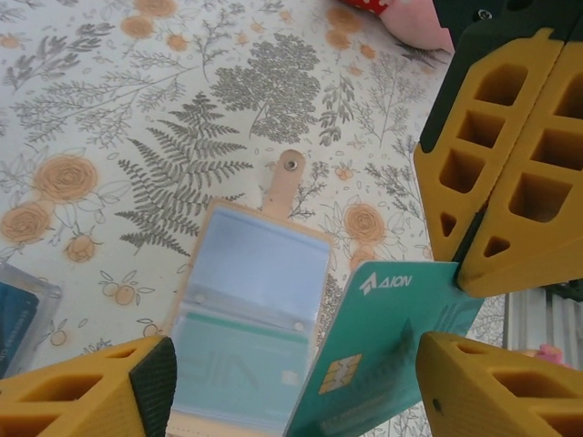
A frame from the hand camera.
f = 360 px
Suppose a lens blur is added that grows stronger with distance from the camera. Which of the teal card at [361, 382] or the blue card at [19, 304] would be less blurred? the teal card
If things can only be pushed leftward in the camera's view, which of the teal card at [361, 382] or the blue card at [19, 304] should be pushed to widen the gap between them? the blue card
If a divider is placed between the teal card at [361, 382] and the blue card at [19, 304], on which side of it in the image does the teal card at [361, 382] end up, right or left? right
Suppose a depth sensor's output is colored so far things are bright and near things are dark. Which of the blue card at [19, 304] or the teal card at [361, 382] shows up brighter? the blue card
